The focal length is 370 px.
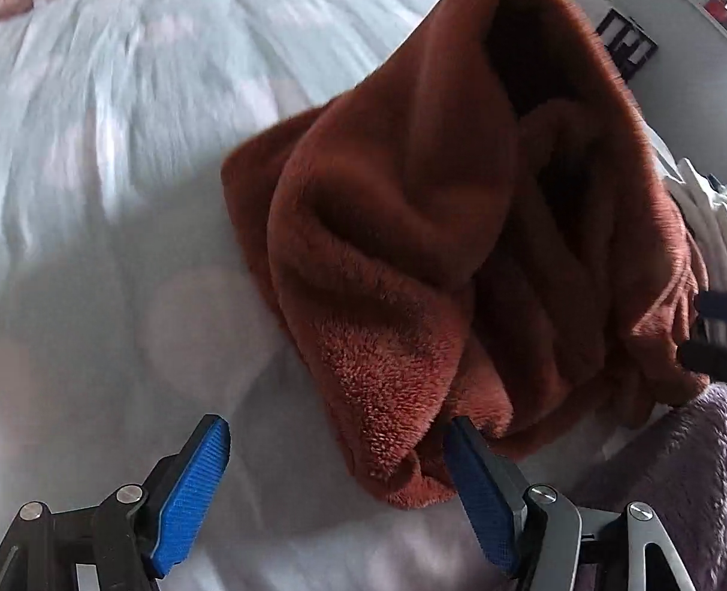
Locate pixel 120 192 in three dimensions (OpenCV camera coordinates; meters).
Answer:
(-0.156, -0.071, 0.198)

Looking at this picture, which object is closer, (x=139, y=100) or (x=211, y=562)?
(x=211, y=562)

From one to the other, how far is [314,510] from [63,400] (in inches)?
5.81

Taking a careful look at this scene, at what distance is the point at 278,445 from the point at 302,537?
50 millimetres

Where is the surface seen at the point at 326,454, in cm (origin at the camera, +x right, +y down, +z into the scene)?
(-1.8, 8.0, 17.5)

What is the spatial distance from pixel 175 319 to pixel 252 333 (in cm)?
4.3

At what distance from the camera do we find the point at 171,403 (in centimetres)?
16.4

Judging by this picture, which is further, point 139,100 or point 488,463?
point 139,100

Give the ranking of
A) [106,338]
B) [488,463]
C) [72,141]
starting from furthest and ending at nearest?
[72,141]
[106,338]
[488,463]

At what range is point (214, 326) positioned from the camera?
0.184 m

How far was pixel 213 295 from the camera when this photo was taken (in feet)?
0.623

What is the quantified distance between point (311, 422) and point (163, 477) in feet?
0.360

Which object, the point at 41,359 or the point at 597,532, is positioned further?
the point at 41,359

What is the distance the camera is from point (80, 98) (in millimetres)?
220

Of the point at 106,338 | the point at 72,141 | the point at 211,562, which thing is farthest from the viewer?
the point at 72,141

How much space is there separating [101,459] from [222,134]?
0.729 ft

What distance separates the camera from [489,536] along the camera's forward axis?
74mm

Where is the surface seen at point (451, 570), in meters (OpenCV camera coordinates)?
(0.054, 0.154, 0.165)

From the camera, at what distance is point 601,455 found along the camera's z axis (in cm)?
20.9

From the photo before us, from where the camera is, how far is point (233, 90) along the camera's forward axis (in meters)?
0.254

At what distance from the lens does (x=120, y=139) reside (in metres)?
0.213

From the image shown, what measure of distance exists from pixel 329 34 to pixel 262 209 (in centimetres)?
26.1

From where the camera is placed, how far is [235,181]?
7.82 inches
